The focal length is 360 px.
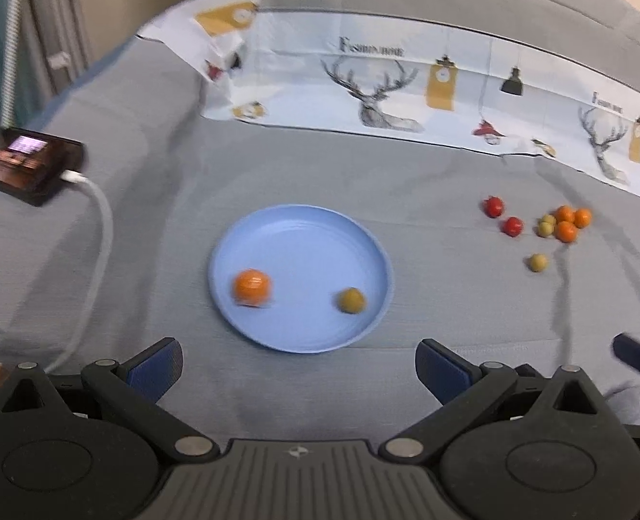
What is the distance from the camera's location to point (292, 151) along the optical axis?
0.548 metres

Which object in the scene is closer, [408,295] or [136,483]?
[136,483]

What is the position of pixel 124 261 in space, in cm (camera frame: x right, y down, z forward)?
(-19.7, 0.2, 32.4)

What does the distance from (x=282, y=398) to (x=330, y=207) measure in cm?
26.2

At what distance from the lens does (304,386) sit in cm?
33.0

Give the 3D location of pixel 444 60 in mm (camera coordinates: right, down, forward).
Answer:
(255, -399, 610)

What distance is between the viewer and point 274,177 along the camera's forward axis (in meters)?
0.504

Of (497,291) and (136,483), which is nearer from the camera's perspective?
(136,483)

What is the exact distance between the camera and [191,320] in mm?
356

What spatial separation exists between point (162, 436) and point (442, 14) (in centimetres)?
75.4

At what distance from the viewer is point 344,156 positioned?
0.553m

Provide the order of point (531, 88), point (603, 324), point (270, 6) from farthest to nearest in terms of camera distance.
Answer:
point (531, 88) > point (270, 6) > point (603, 324)

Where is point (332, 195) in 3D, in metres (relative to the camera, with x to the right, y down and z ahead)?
(0.018, -0.091, 0.498)

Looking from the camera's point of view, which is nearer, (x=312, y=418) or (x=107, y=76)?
(x=312, y=418)

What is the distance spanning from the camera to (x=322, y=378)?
33.6 cm

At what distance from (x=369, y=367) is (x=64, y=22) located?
104.0 centimetres

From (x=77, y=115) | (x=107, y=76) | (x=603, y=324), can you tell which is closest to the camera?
(x=77, y=115)

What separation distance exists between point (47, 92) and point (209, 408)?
33.42 inches

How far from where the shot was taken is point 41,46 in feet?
1.750

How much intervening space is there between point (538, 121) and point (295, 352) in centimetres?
73.9

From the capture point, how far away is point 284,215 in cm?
43.7

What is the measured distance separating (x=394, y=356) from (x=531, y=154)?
20.71 inches

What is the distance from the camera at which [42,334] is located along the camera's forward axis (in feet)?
0.679
